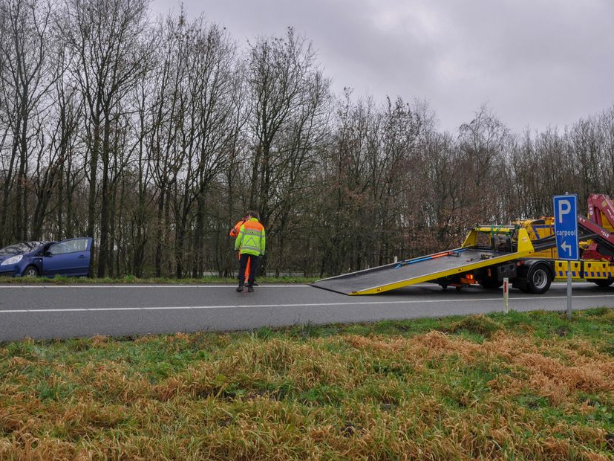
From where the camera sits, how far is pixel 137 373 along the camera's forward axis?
406 centimetres

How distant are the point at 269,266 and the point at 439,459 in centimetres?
2408

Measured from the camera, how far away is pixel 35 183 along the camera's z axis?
23978mm

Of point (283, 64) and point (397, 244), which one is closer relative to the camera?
point (283, 64)

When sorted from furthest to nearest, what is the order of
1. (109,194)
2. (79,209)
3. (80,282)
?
(79,209) → (109,194) → (80,282)

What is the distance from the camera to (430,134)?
33.8m

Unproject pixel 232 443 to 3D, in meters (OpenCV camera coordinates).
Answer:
(-0.46, 1.31, 2.94)

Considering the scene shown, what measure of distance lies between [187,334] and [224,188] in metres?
19.9

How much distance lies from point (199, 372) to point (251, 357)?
57 centimetres

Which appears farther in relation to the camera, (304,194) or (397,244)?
(397,244)

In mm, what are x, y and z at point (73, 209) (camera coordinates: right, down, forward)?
(-13579, -1236, 27806)

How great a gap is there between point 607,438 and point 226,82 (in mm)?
23571

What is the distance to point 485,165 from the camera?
3390cm

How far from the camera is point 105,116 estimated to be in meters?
22.1

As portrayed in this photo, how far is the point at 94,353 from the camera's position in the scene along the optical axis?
4.77m

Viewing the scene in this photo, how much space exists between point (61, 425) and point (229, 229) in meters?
23.6

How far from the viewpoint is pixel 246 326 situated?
22.0 feet

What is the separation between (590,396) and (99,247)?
2323cm

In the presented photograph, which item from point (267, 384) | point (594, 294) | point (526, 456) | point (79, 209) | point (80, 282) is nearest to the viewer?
point (526, 456)

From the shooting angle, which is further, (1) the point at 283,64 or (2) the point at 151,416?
(1) the point at 283,64

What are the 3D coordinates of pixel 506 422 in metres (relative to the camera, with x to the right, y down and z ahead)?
(1.43, 1.37, 3.42)

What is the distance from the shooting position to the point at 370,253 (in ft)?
91.6

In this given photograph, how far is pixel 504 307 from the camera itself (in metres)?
9.21
